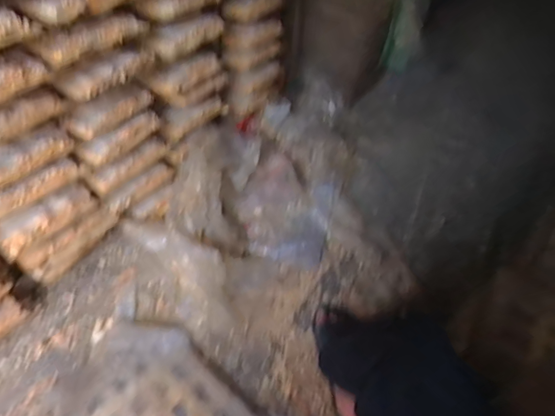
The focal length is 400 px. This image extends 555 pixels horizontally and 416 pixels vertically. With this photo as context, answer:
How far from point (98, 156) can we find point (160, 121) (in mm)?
207

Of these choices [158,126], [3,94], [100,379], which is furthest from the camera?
[158,126]

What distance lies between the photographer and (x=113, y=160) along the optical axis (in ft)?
3.04

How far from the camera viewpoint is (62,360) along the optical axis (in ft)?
2.92

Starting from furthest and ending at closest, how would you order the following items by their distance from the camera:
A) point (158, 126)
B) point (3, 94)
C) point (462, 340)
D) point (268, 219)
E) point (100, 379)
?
point (268, 219)
point (158, 126)
point (100, 379)
point (462, 340)
point (3, 94)

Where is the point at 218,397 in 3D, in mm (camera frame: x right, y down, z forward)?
(-130, 411, 858)

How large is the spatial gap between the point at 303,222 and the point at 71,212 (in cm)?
64.6

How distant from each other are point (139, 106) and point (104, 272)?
0.46 meters

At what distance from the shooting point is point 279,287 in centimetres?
106.6

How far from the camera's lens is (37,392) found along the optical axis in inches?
32.85

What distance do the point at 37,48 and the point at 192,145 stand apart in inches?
19.59

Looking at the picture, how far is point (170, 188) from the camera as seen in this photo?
117.1cm

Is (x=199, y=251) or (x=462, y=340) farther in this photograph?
(x=199, y=251)

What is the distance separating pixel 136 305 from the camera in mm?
992

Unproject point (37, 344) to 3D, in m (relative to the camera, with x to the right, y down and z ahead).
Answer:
(-0.571, 0.324, 0.908)

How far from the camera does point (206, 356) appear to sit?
947 millimetres

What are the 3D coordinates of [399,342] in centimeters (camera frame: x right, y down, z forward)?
(24.1, 26.8, 82.0)

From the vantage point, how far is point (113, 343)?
3.021 ft

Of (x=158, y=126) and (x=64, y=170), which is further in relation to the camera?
(x=158, y=126)

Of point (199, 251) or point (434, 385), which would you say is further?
point (199, 251)

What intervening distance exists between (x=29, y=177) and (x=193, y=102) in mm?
479

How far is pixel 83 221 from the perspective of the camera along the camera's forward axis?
3.048ft

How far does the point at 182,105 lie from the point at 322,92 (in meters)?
0.75
